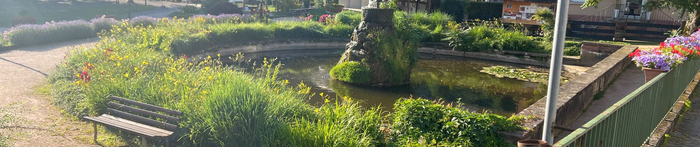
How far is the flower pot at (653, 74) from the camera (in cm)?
750.4
